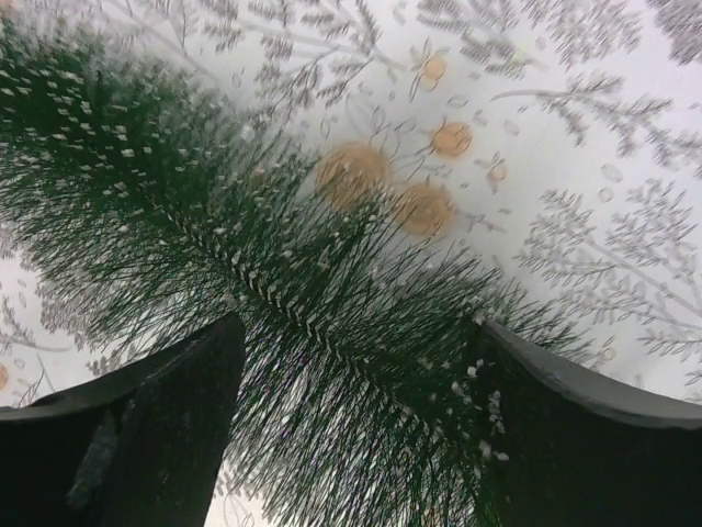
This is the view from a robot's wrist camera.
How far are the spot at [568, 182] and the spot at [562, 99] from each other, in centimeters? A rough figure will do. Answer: It comes to 4 cm.
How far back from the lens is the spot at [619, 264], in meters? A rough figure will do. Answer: It's 0.22 m away.
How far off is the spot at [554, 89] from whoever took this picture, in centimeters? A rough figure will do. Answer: Roughly 22 cm from the viewpoint.
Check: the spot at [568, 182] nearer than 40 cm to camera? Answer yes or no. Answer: Yes
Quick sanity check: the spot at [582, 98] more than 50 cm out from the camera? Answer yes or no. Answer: No
